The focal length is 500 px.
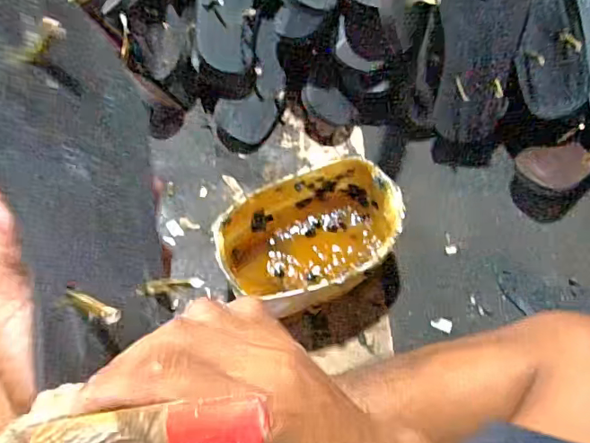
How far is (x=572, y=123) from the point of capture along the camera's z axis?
0.60m

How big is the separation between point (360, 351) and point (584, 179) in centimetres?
35.1

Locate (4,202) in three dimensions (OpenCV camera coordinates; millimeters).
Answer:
(-141, -8, 241)

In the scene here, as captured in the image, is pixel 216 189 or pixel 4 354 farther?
pixel 216 189

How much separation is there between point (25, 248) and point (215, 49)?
43.1 centimetres

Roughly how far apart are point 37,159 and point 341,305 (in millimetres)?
413

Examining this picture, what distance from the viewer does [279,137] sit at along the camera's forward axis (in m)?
0.67

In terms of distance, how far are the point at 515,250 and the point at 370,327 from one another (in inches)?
8.21

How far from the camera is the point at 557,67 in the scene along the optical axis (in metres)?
0.58

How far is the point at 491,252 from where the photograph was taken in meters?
0.62

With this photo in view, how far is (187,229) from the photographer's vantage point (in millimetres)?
635

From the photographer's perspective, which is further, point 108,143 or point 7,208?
point 108,143

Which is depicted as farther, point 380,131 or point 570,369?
point 380,131

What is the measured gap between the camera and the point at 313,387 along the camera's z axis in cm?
21.3

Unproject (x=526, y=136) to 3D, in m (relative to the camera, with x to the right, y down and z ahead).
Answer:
(0.287, -0.104, 0.619)

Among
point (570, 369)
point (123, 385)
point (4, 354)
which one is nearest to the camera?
point (123, 385)

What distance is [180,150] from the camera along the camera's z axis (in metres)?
0.66

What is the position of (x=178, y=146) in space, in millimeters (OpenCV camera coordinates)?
(-154, -97, 663)

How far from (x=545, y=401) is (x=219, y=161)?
0.47 meters

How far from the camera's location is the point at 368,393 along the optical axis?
1.452 feet

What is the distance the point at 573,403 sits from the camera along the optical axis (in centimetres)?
36.5

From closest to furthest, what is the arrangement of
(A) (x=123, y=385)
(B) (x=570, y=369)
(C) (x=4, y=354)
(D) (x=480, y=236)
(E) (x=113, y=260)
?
(A) (x=123, y=385), (C) (x=4, y=354), (E) (x=113, y=260), (B) (x=570, y=369), (D) (x=480, y=236)
